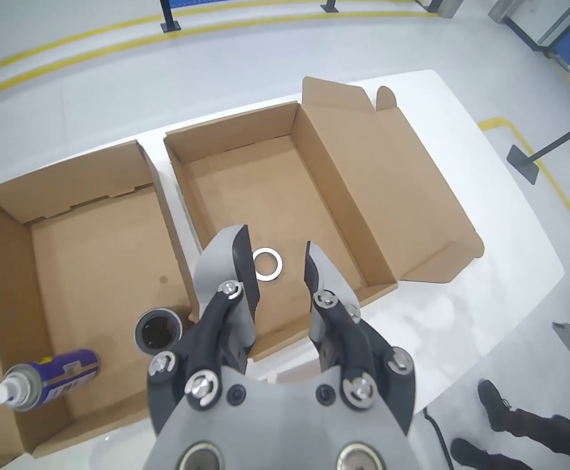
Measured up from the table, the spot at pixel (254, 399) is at 257 mm.
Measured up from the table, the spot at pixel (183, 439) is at 261 mm.
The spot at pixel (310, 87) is 64 mm above the table.
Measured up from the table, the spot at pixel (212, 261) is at 212 mm.
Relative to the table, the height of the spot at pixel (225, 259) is 213 mm.
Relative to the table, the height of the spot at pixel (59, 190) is 42 mm.
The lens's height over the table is 325 mm.
